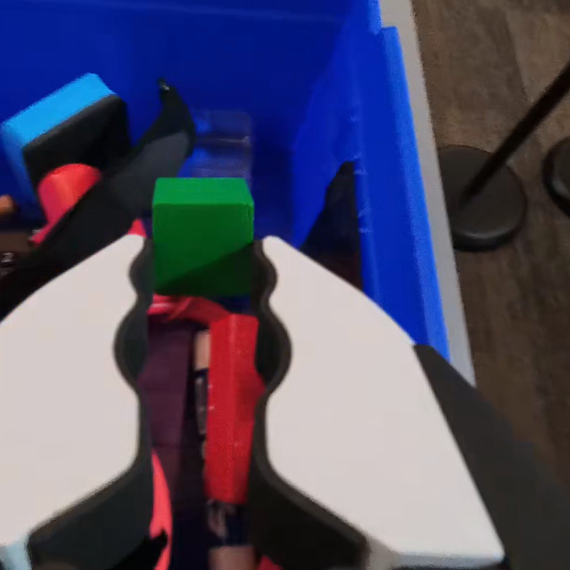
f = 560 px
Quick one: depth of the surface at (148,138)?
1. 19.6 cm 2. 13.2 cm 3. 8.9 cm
1

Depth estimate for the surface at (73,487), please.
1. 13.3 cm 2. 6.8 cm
2

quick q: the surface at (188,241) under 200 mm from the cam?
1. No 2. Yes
2

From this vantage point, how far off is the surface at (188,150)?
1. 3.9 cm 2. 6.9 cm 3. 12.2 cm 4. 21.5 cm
4

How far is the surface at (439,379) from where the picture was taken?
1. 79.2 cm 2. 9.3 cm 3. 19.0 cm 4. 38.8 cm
2

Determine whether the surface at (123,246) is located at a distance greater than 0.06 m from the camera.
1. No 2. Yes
2

